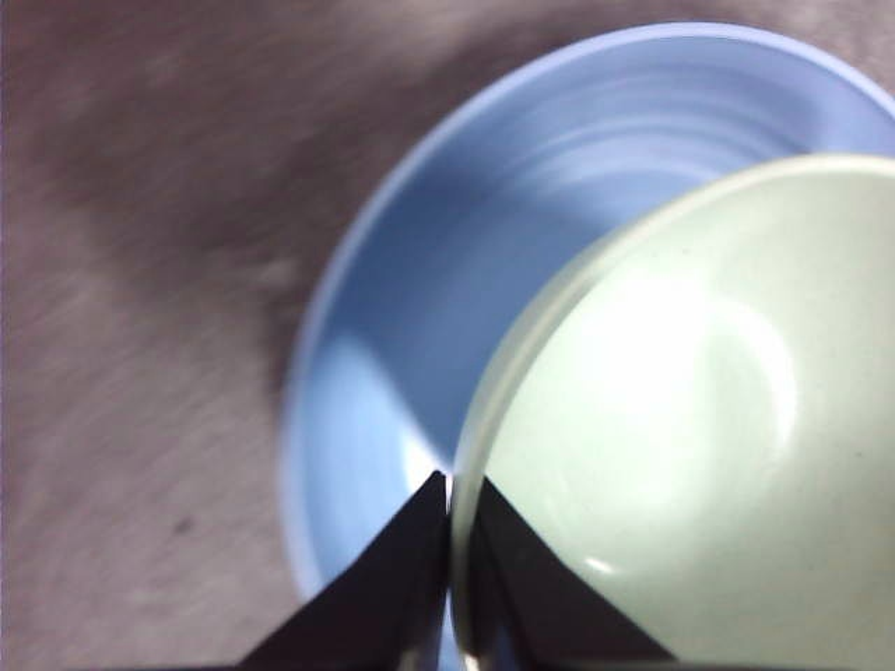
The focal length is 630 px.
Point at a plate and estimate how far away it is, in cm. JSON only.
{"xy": [404, 308], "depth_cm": 16.2}
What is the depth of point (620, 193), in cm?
17.3
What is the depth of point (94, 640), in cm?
16.7
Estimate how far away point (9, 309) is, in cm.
15.0
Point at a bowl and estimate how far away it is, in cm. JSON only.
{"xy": [671, 448], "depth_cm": 17.0}
